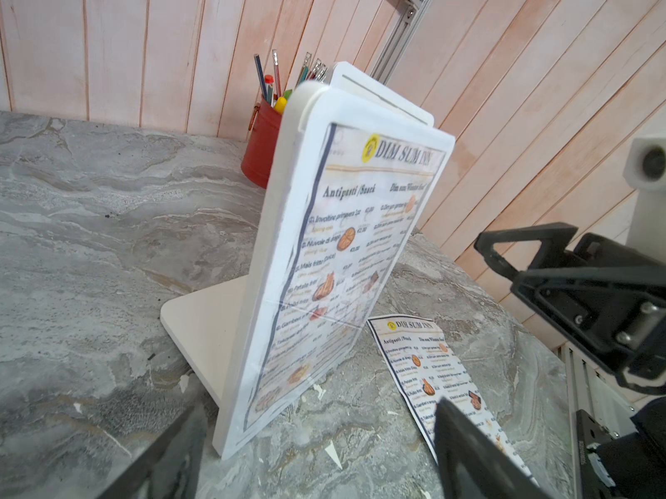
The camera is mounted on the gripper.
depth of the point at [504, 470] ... 0.064 m
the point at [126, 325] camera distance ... 0.214 m
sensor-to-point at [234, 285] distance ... 0.285 m
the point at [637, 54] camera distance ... 0.527 m
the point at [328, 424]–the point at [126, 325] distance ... 0.184 m
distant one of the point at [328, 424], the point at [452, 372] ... the point at [452, 372]
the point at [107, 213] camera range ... 0.278 m
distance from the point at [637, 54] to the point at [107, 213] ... 0.857 m
